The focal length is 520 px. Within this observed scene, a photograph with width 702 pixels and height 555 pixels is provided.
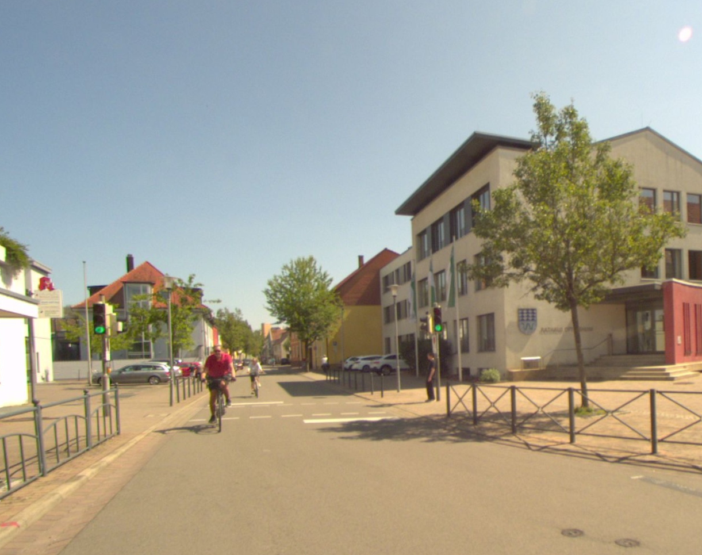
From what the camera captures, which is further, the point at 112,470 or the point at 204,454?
the point at 204,454

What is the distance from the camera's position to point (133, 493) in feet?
23.8

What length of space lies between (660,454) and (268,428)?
28.7 feet

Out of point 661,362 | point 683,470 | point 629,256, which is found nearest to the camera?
point 683,470

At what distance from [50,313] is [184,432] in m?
12.9

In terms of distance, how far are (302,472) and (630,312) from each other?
2341 centimetres

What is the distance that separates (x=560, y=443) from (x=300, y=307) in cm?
4559

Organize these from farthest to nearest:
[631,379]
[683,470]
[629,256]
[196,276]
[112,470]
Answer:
[196,276] > [631,379] > [629,256] > [112,470] > [683,470]

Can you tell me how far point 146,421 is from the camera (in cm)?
1529

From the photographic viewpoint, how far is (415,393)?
2163 centimetres

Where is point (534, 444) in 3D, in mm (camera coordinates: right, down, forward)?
(3404, 3061, 8970)

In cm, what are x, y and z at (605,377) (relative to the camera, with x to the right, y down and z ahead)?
(1107, 420, 2068)

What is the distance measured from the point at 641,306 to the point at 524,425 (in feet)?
57.6

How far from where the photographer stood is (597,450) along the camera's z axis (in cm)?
801

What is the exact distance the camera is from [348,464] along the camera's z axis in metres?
8.16

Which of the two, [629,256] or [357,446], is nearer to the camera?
[357,446]

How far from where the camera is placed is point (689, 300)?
22.0 metres

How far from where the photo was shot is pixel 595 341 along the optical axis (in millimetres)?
24694

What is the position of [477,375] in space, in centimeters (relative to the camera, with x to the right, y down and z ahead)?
(687, 518, 2726)

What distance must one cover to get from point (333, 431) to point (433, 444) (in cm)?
283

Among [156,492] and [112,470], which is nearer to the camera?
[156,492]

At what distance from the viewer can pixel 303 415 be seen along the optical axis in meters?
15.3

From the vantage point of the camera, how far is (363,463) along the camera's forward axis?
832 cm
